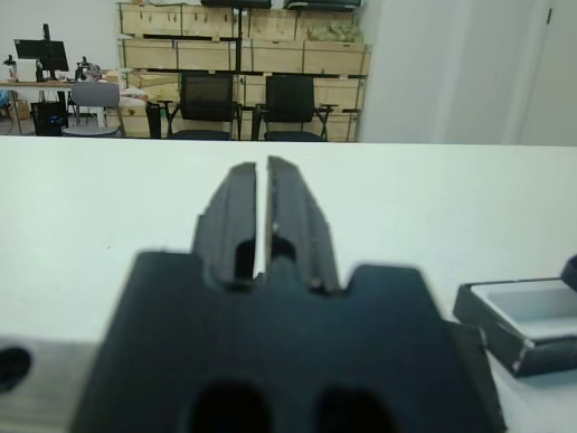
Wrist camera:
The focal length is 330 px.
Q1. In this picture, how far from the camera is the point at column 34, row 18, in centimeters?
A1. 349.9 centimeters

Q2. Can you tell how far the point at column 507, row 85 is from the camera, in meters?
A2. 2.606 meters

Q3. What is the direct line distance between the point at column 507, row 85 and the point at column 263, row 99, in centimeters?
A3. 191.5 centimeters

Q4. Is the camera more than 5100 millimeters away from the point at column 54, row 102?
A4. no

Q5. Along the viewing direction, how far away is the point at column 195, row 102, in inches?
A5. 107.2 inches

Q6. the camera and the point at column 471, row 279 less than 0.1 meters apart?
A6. no

